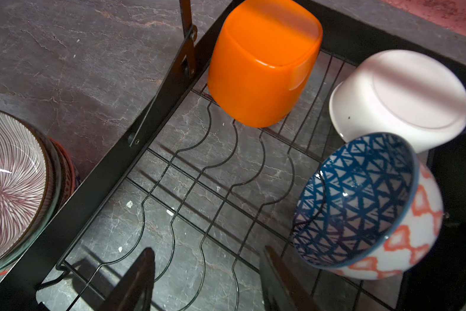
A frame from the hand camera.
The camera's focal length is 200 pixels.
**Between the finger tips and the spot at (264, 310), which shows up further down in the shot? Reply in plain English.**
In the shot, the spot at (264, 310) appears further down.

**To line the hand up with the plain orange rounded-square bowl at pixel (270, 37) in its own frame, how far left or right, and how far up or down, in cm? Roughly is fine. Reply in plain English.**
The sideways and vertical offset from the gripper's axis to the plain orange rounded-square bowl at pixel (270, 37) is 6 centimetres to the right and 9 centimetres up.

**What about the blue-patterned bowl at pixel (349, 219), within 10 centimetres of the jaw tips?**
No

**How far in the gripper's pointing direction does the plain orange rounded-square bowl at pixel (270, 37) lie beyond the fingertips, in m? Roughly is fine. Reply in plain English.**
Depth-wise, along the approach, the plain orange rounded-square bowl at pixel (270, 37) lies in front of the fingers by 0.14 metres.

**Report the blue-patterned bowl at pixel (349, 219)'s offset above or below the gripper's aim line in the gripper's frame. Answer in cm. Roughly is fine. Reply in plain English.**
The up/down offset of the blue-patterned bowl at pixel (349, 219) from the tool axis, in the gripper's frame, is 6 centimetres down.

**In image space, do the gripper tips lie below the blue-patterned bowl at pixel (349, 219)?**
Yes.

